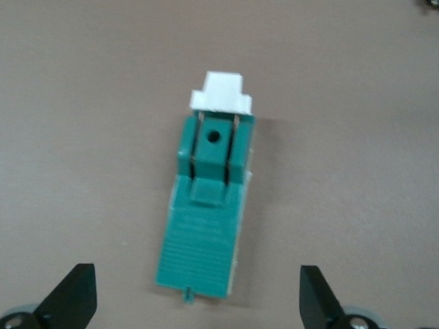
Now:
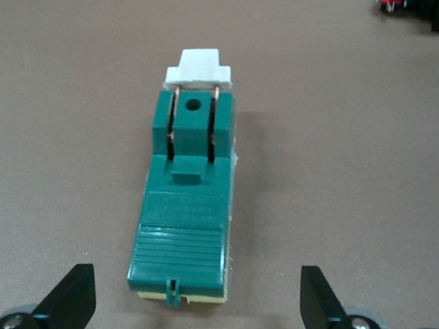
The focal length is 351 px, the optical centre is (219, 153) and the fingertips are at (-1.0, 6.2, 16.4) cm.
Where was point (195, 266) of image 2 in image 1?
[207, 279]
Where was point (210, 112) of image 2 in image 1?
[229, 142]
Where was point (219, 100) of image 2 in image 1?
[237, 133]
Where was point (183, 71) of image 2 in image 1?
[207, 99]
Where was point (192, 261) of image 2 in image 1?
[204, 275]
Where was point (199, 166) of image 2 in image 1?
[215, 190]
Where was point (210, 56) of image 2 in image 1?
[233, 83]
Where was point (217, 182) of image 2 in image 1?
[229, 207]
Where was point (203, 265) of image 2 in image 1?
[213, 279]
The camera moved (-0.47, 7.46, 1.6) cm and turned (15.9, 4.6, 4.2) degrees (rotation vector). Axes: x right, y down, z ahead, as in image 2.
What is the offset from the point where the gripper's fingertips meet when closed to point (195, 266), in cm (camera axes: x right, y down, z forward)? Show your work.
In image 1: (207, 279)
Lens distortion: small
Corrected for the turn = (207, 279) rotated by (-15.9, -4.6, -4.2) degrees = (189, 408)
Disparity in y = 408 - 266 = 142 px
Pixels from centre = 408 - 153 = 255 px
Depth = (focal length * move down - pixels from centre * move ahead) / disparity = (351 * 7.46 - 255 * 1.6) / 142 = (2618.46 - 408) / 142 = 2210.46 / 142 = 15.6 cm
Right of the camera = (x - centre x) * depth / focal length = (195 - 219) * 15.6 / 351 = -1.1 cm
Down from the camera = (y - centre y) * depth / focal length = (266 - 153) * 15.6 / 351 = 5.0 cm
From the fingertips = (right, down, depth) - fingertips = (-1.1, 5.0, 15.6) - (-1.0, 6.2, 16.4) = (-0.1, -1.2, -0.8) cm
Between the fingers? maybe
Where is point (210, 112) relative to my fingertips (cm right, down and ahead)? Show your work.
In image 1: (229, 142)
Lens distortion: small
Corrected for the turn = (229, 142) rotated by (-15.9, -4.6, -4.2) degrees = (203, 242)
Disparity in y = 242 - 112 = 130 px
Pixels from centre = 242 - 153 = 89 px
Depth = (focal length * move down - pixels from centre * move ahead) / disparity = (351 * 7.46 - 89 * 1.6) / 130 = (2618.46 - 142.4) / 130 = 2476.06 / 130 = 19.0 cm
Right of the camera = (x - centre x) * depth / focal length = (210 - 219) * 19.0 / 351 = -0.5 cm
Down from the camera = (y - centre y) * depth / focal length = (112 - 153) * 19.0 / 351 = -2.2 cm
From the fingertips = (right, down, depth) - fingertips = (-0.5, -2.2, 19.0) - (-1.0, 6.2, 16.4) = (0.5, -8.4, 2.6) cm
Between the fingers? no
